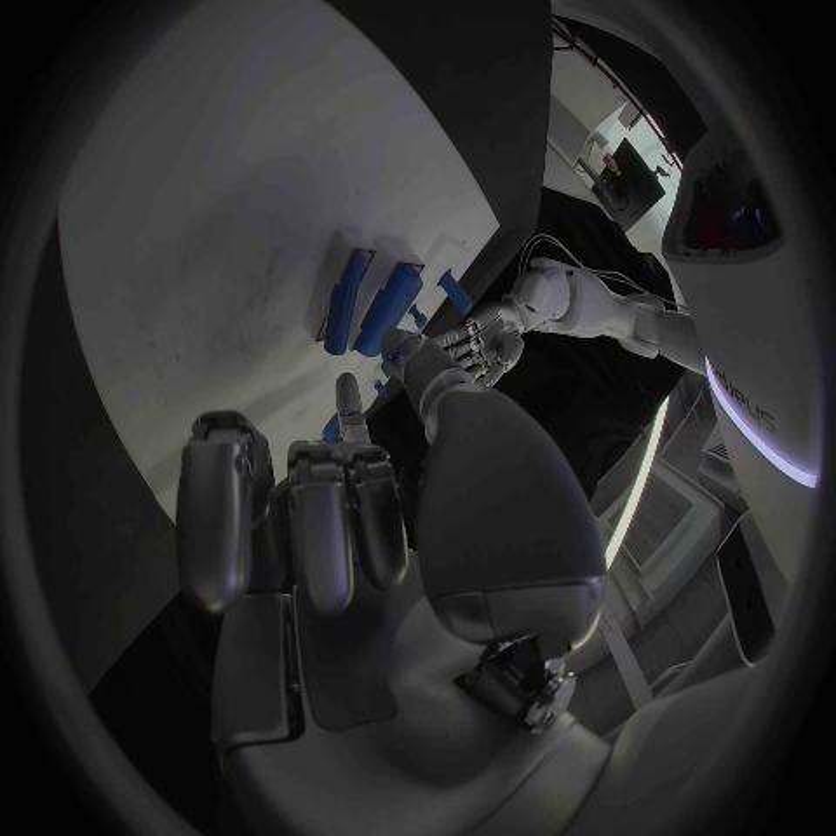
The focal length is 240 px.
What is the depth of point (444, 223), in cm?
17.2
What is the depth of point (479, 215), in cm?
21.0
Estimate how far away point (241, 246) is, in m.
0.063
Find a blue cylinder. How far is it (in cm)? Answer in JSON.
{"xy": [391, 305], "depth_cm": 14.7}
